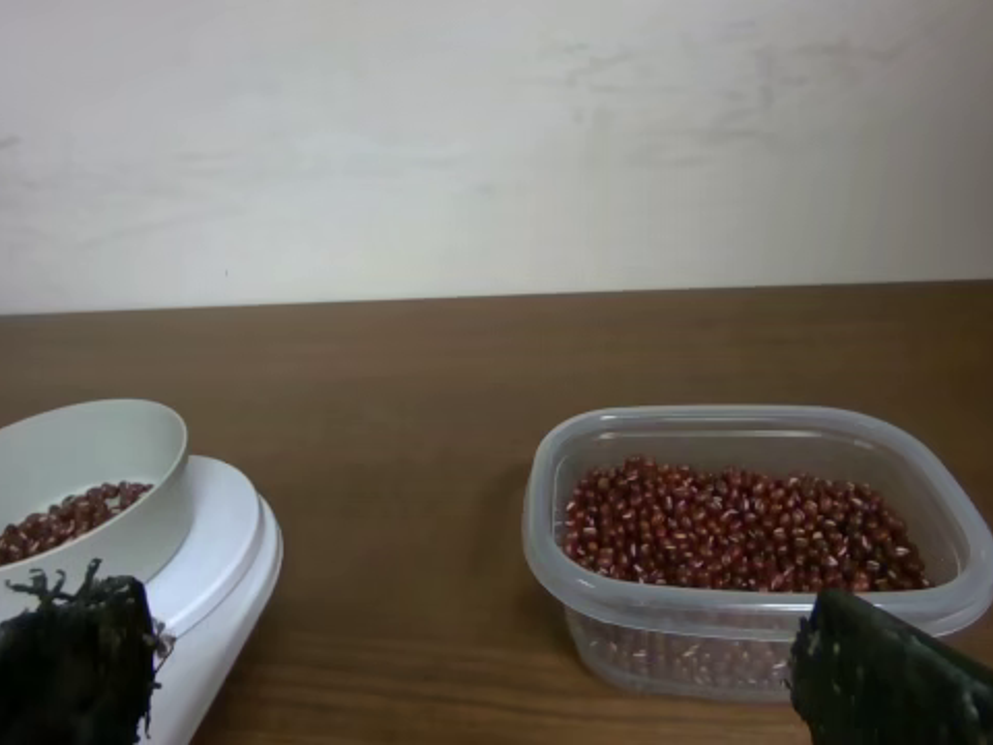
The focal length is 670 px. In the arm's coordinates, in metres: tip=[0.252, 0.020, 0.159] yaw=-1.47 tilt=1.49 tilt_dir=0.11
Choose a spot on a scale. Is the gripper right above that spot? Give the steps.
Scale: at (207, 592)
Where the gripper would land: below the image
Error right in the image ≈ -0.135 m
Error up in the image ≈ 0.139 m
Image right, in the arm's axes = (cos(yaw), sin(yaw)) = (cos(-1.47), sin(-1.47)) = (0.101, -0.995)
Image up, in the arm's axes = (-sin(yaw), cos(yaw)) = (0.995, 0.101)
Move = error right * image right + error up * image up = -0.135 * (0.101, -0.995) + 0.139 * (0.995, 0.101) = (0.125, 0.148) m
Target = tip + move = (0.252, 0.020) + (0.125, 0.148) = (0.377, 0.168) m
Length of the move = sqrt(0.125^2 + 0.148^2) = 0.194 m
Lined up (within 0.02 m)? 0.194 >= 0.02, so no
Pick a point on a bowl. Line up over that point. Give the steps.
Bowl: at (92, 443)
Where the gripper would land: below the image
Error right in the image ≈ -0.214 m
Error up in the image ≈ 0.215 m
Image right, in the arm's axes = (cos(yaw), sin(yaw)) = (cos(-1.47), sin(-1.47)) = (0.101, -0.995)
Image up, in the arm's axes = (-sin(yaw), cos(yaw)) = (0.995, 0.101)
Move = error right * image right + error up * image up = -0.214 * (0.101, -0.995) + 0.215 * (0.995, 0.101) = (0.192, 0.235) m
Target = tip + move = (0.252, 0.020) + (0.192, 0.235) = (0.444, 0.255) m
Length of the move = sqrt(0.192^2 + 0.235^2) = 0.303 m
Lined up to begin with (within 0.02 m)? 0.303 >= 0.02, so no
